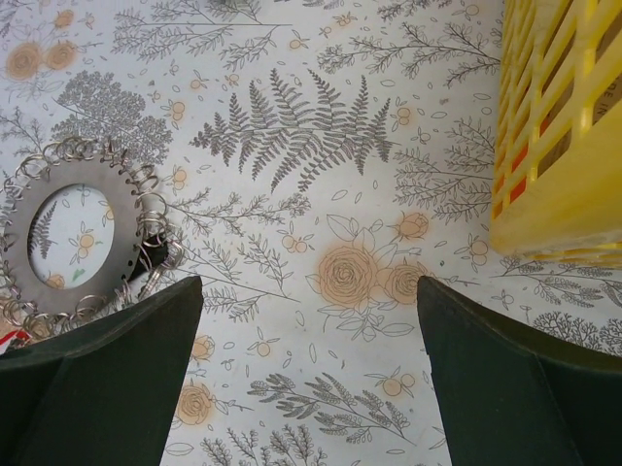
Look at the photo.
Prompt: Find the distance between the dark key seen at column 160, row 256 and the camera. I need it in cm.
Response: 29.2 centimeters

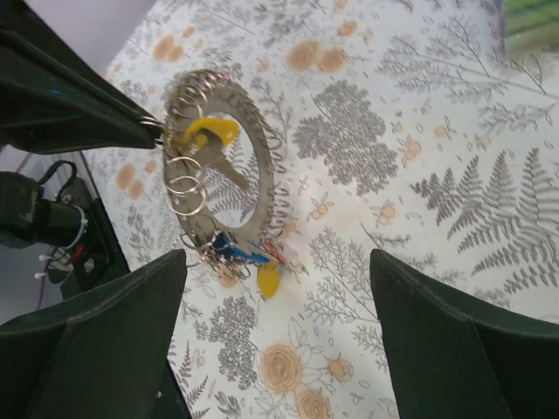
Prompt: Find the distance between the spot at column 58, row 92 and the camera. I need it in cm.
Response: 16.5 centimeters

